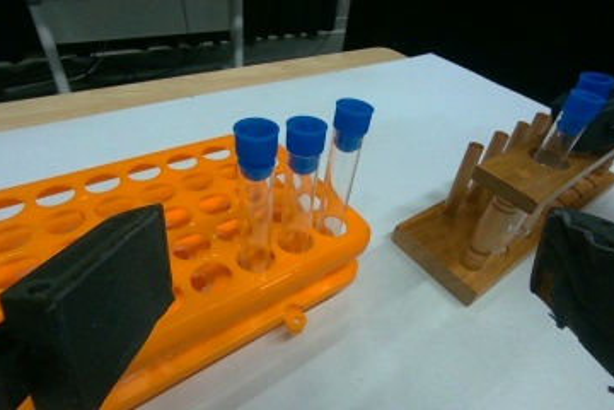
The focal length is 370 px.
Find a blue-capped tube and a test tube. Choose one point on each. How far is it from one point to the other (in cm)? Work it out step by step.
Blue-capped tube: at (306, 128), depth ≈ 14.3 cm
Test tube: at (256, 130), depth ≈ 13.6 cm
Difference across the image ≈ 1.8 cm
Depth difference = 14.3 - 13.6 = 0.7 cm
Total distance = √(difference across the image² + depth difference²) = √(1.8² + 0.7²) = 1.9 cm
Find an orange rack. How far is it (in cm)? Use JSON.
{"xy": [17, 222], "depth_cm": 17.4}
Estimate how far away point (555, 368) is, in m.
0.204
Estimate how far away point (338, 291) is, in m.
0.209
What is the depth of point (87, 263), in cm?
6.2
